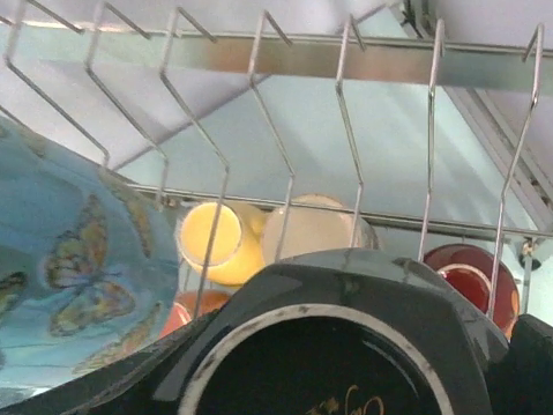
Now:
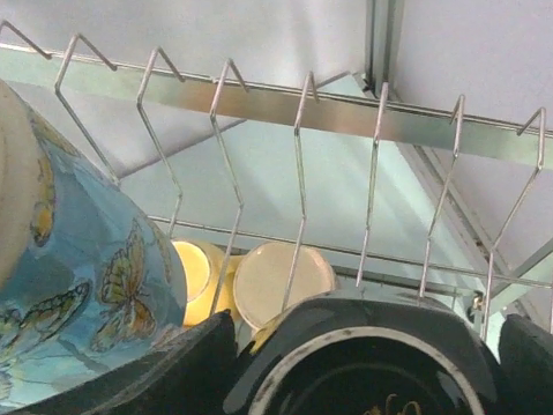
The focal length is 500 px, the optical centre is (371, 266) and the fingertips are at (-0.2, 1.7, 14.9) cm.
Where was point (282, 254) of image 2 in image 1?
[309, 211]
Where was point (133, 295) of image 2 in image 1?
[95, 276]
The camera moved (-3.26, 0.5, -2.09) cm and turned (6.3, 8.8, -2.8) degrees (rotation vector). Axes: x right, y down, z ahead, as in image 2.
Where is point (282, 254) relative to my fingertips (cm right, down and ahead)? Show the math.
Match in image 1: (309, 211)
Lens distortion: small
With the camera's turn undone = (309, 211) rotated by (-6.3, -8.8, 2.8) degrees = (231, 260)
Shift in x = 231 - 282 = -51 px
Pixels from centre = 231 - 371 = -140 px
Depth = (focal length * move right - pixels from centre * move ahead) / shift = (500 * (-3.26) - (-140) * (-2.09)) / (-51) = (-1630 - 292.6) / (-51) = -1922.6 / (-51) = 37.7 cm
Right of the camera = (x - centre x) * depth / focal length = (282 - 371) * 37.7 / 500 = -6.7 cm
Down from the camera = (y - centre y) * depth / focal length = (254 - 266) * 37.7 / 500 = -0.9 cm
From the fingertips = (right, down, depth) - fingertips = (-6.7, -0.9, 37.7) - (-0.2, 1.7, 14.9) = (-6.5, -2.6, 22.8) cm
Between the fingers? no
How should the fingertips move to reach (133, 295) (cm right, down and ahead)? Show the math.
Match in image 1: (95, 276)
Lens distortion: small
With the camera's turn undone = (95, 276) rotated by (-6.3, -8.8, 2.8) degrees = (-20, 318)
Shift in x = -20 - 133 = -153 px
Pixels from centre = -20 - 371 = -391 px
Depth = (focal length * move right - pixels from centre * move ahead) / shift = (500 * (-3.26) - (-391) * (-2.09)) / (-153) = (-1630 - 817.19) / (-153) = -2447.19 / (-153) = 16.0 cm
Right of the camera = (x - centre x) * depth / focal length = (133 - 371) * 16.0 / 500 = -7.6 cm
Down from the camera = (y - centre y) * depth / focal length = (295 - 266) * 16.0 / 500 = 0.9 cm
From the fingertips = (right, down, depth) - fingertips = (-7.6, 0.9, 16.0) - (-0.2, 1.7, 14.9) = (-7.4, -0.8, 1.1) cm
Between the fingers? no
